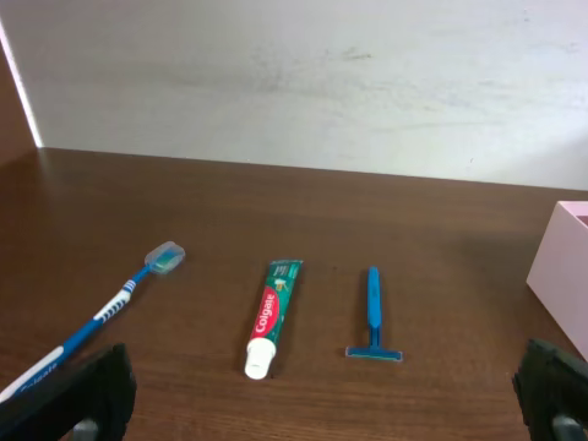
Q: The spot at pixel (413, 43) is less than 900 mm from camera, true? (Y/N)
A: Y
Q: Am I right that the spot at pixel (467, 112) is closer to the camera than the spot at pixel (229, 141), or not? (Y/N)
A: Y
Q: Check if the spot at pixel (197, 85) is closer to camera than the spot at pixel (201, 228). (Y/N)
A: N
